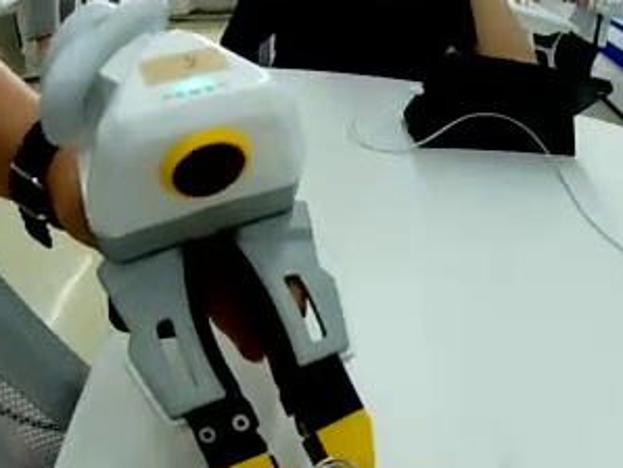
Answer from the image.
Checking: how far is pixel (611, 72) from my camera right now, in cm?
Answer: Looks like 294.5 cm.
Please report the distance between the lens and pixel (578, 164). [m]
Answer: Around 0.484 m.
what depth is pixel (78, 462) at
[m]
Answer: Estimated at 0.194 m.
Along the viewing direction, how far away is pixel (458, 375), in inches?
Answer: I'd say 9.9 in.
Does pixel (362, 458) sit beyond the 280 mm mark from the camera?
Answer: nope
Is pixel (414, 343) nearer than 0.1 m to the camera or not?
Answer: nope
